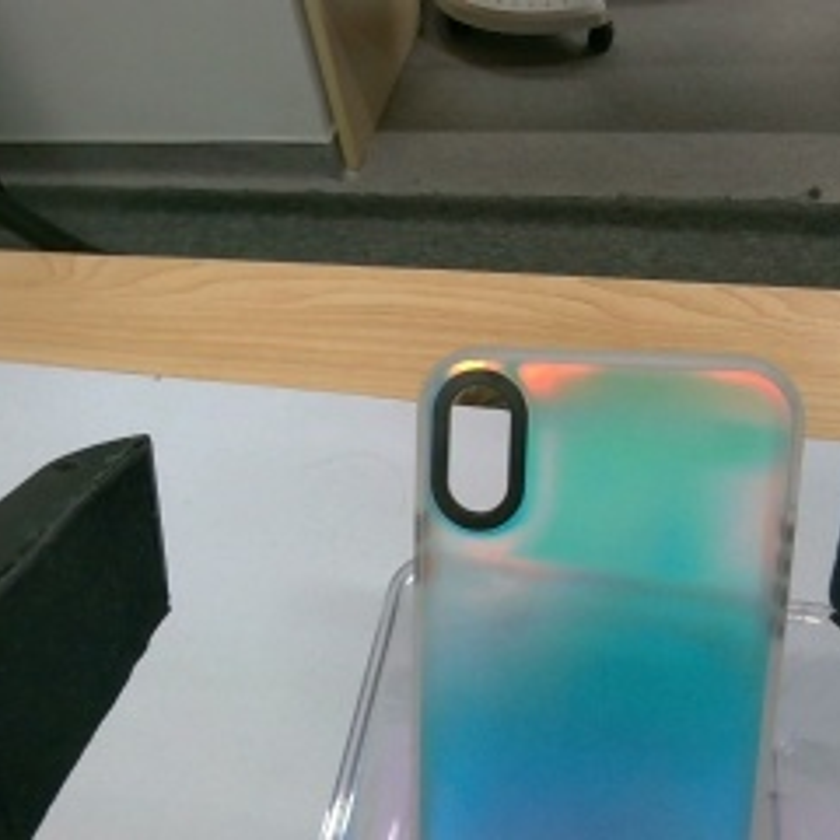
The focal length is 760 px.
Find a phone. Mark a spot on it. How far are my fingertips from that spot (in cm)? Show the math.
Where the fingertips would meet: pixel (488, 462), depth ≈ 11.2 cm
Phone: pixel (603, 526), depth ≈ 14.7 cm
Ahead = object depth − fingertip depth = 14.7 − 11.2 = 3.5 cm
Right of the fingertips ≈ 2.5 cm
Down from the fingertips ≈ 1.5 cm
Total distance = √(ahead² + right² + down²) = √(3.5² + 2.5² + 1.5²) = 4.6 cm
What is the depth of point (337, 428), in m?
0.291
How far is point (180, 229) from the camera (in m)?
1.464
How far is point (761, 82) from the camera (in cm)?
149.6
